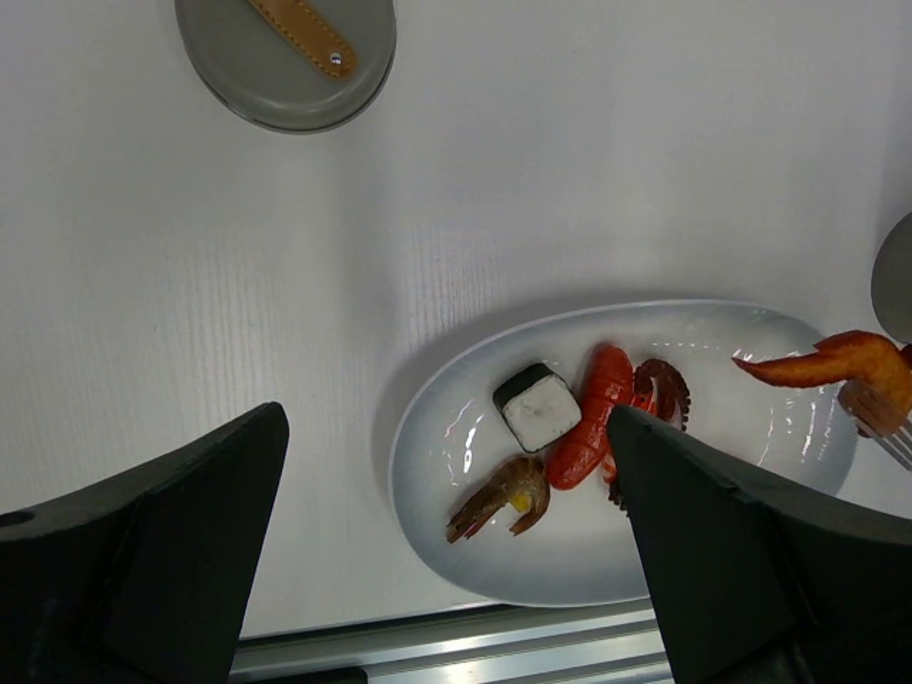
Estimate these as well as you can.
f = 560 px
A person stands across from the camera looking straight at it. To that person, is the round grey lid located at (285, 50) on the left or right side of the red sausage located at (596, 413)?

Right

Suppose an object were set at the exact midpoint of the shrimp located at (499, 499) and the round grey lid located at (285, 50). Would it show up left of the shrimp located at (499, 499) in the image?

Yes

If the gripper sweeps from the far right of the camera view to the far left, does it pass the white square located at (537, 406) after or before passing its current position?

Before

